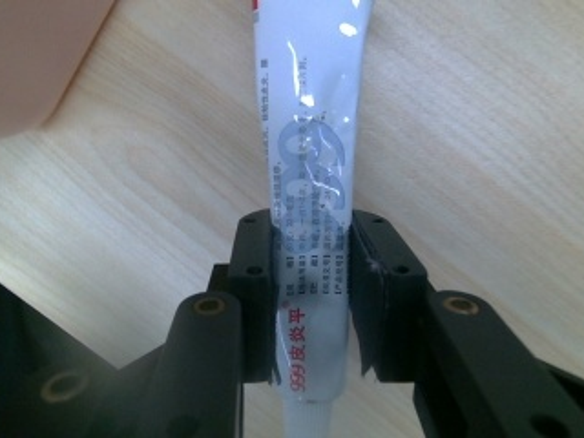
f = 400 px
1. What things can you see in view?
A white tube, black gripper fingers, a pinkish object, a light wooden surface
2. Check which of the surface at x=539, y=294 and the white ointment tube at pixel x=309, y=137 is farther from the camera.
The surface at x=539, y=294.
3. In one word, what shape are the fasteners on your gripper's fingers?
Round
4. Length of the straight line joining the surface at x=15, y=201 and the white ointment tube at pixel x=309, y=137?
11.8 centimeters.
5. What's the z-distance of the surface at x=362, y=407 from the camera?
14.7 centimeters.
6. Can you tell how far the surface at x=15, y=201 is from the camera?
14.0 centimeters.
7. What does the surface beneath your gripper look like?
It has a pale wood-grain pattern.
